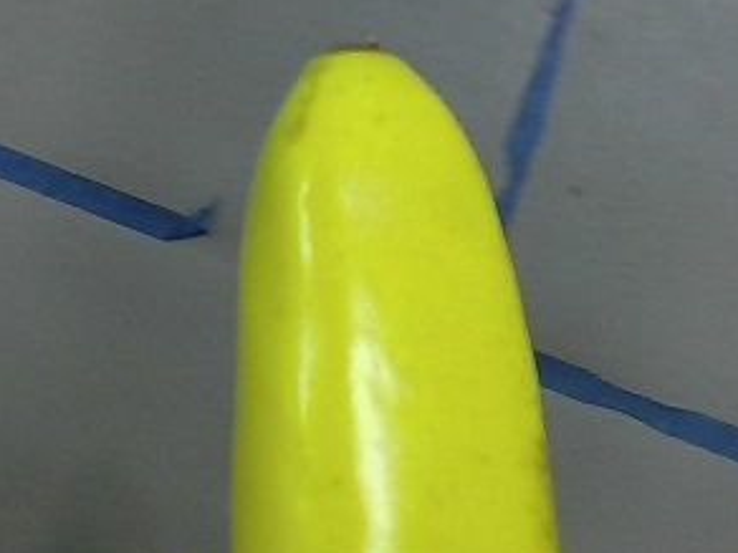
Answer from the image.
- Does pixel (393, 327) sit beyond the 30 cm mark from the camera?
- No
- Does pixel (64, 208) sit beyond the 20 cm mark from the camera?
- Yes
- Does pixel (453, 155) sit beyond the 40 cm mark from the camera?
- No
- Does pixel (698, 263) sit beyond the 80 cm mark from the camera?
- No
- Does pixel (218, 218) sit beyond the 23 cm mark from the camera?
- Yes
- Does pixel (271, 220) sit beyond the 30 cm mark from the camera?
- No
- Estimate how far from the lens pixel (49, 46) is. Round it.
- 38 cm
